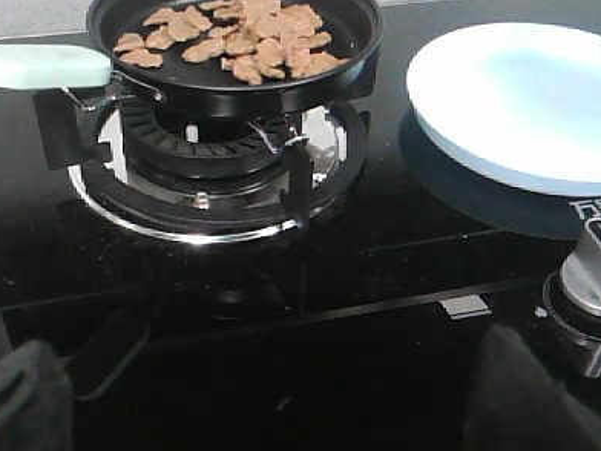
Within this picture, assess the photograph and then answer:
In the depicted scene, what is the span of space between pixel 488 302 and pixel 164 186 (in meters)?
0.186

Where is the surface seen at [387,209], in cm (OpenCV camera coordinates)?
(5.0, -0.9, 43.6)

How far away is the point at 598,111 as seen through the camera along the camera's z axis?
512 mm

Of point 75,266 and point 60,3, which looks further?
point 60,3

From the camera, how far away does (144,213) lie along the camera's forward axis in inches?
16.00

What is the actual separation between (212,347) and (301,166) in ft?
0.328

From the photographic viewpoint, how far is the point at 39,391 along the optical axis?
3.68 inches

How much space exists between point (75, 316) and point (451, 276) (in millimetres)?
193

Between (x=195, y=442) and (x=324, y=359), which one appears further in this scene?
(x=324, y=359)

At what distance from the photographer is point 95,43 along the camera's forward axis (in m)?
0.398

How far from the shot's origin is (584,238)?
1.219ft

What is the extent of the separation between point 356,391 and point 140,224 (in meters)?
0.153

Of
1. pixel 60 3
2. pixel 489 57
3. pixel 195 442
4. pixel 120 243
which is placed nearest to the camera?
pixel 195 442

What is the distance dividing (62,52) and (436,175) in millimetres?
229

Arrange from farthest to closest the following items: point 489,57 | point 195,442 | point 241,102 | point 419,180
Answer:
1. point 489,57
2. point 419,180
3. point 241,102
4. point 195,442

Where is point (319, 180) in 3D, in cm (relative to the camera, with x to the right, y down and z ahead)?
(1.1, -2.6, 43.9)

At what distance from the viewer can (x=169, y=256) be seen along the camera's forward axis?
0.400 meters

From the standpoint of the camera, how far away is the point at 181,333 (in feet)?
1.187

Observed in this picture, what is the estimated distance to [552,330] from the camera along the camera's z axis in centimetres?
37.1

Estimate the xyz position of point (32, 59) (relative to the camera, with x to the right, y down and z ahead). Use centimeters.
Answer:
(-11.6, -7.2, 32.7)

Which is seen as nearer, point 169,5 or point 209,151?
point 209,151

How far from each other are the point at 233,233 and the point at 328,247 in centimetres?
5.2

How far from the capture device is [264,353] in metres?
0.354
